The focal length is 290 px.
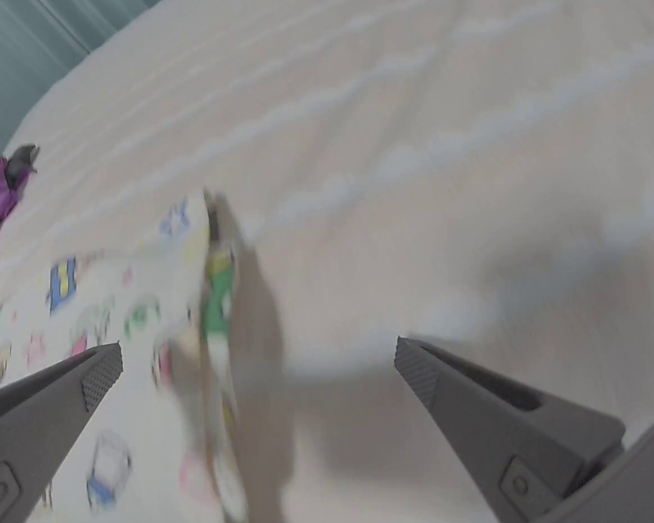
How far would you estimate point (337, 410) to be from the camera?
0.357 feet

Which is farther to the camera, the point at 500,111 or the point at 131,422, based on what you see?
the point at 500,111

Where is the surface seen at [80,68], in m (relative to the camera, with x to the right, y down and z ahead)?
(-0.880, -0.687, 0.657)

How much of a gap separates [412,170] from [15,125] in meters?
2.19

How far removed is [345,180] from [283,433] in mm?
116

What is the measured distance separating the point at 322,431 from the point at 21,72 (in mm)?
1949

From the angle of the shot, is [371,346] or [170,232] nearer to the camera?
[371,346]

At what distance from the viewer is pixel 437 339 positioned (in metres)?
0.11

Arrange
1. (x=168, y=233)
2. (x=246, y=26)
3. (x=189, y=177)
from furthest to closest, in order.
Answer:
(x=246, y=26), (x=189, y=177), (x=168, y=233)

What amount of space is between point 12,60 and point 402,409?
1.97 meters

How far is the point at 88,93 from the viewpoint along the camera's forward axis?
415mm

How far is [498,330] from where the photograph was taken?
0.10m

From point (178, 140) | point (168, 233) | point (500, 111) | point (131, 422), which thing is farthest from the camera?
point (178, 140)

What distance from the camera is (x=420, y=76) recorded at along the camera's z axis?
0.504ft

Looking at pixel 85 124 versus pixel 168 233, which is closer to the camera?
pixel 168 233

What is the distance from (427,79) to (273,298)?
14.9 centimetres

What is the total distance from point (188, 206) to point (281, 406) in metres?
0.12

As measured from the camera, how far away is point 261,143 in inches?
6.72

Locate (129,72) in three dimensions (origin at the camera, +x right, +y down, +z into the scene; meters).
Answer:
(-0.329, -0.321, 0.354)

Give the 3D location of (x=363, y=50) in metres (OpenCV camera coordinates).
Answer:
(0.034, -0.147, 0.178)

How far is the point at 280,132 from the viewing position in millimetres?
170

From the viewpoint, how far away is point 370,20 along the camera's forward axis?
191 mm

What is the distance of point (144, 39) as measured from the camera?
442 mm
